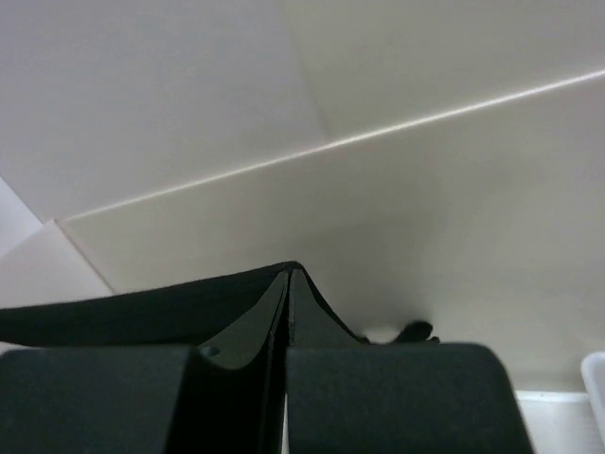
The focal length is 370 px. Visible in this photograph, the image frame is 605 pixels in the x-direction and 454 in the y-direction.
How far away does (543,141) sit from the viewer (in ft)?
1.356

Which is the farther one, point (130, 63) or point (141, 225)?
point (141, 225)

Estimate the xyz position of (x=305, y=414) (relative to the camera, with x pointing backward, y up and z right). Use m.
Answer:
(-0.030, -0.015, 0.000)

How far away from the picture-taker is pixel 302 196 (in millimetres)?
563

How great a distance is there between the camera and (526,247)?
496 millimetres

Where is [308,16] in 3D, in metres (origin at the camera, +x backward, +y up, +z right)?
(-0.441, 0.249, 0.007)

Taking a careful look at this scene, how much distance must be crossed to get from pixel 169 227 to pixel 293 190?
11.05 inches

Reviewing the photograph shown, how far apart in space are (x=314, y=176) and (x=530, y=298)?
36.8 cm

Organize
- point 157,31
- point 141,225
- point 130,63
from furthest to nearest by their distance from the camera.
point 141,225
point 130,63
point 157,31

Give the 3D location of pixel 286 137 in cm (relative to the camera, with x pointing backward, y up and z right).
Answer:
(-54.6, 13.0, -2.4)

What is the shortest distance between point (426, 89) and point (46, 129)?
65.8 cm

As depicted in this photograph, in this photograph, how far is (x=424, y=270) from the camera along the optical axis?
1.866ft

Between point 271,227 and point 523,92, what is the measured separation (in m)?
0.389

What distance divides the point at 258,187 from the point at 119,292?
1.770 feet

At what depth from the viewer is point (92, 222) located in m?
0.778

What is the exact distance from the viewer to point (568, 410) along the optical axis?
2.064 ft

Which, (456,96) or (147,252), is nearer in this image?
(456,96)

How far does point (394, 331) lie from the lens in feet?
2.221

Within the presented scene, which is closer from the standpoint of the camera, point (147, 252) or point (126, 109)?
point (126, 109)

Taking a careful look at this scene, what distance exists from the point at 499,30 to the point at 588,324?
0.448m

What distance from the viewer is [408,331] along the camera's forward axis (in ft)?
2.153

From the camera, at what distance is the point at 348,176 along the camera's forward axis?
1.700 ft

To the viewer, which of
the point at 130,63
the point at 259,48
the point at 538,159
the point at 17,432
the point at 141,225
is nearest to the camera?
the point at 17,432
